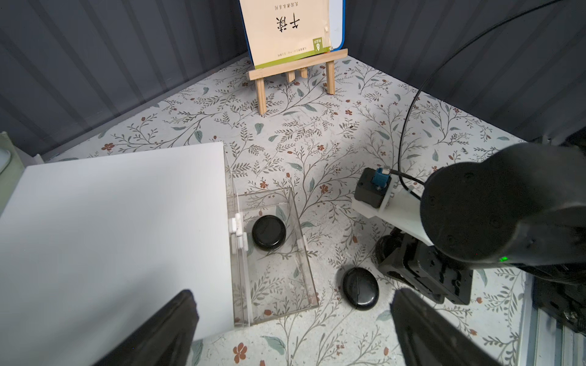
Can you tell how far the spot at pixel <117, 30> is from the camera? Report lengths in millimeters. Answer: 365 mm, roughly.
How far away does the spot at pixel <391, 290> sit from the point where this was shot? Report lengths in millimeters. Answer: It's about 283 mm away.
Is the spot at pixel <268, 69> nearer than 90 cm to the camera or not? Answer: Yep.
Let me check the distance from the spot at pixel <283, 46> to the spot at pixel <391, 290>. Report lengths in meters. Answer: 0.415 m or so.
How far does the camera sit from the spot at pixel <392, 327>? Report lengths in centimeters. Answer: Maybe 26.0 cm.
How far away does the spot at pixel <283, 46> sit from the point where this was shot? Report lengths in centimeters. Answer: About 37.9 cm.
